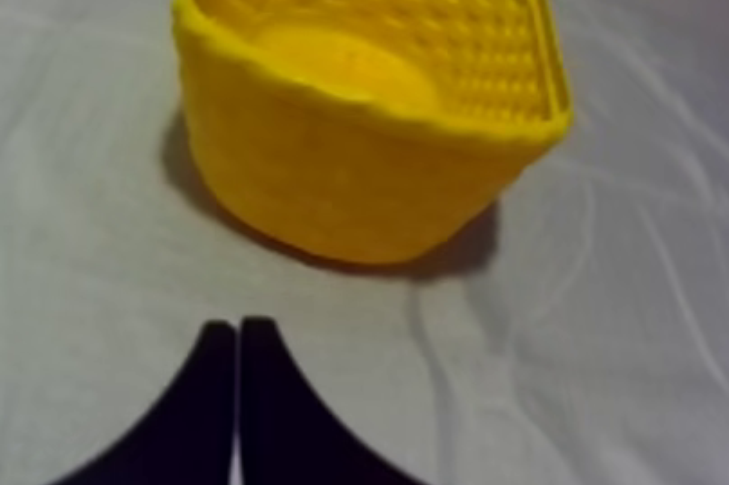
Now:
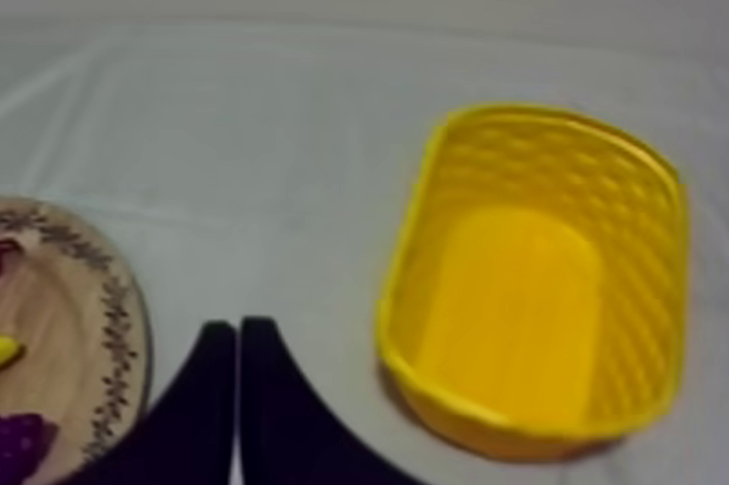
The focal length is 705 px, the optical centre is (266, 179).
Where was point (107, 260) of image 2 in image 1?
out of view
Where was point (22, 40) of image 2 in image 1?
out of view
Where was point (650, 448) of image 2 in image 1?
[521, 281]
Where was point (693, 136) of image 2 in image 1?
hidden
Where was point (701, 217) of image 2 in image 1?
hidden
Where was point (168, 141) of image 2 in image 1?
out of view
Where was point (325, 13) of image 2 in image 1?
out of view
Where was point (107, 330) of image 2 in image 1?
out of view
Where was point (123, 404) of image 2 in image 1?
out of view
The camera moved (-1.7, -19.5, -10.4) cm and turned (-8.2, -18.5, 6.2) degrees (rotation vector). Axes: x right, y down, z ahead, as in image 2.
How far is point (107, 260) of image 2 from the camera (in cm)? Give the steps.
Match in image 1: out of view, so can't triangulate
Depth by eye ≈ 52.2 cm
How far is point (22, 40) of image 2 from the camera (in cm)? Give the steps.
Match in image 1: out of view, so can't triangulate
Depth by eye ≈ 70.4 cm
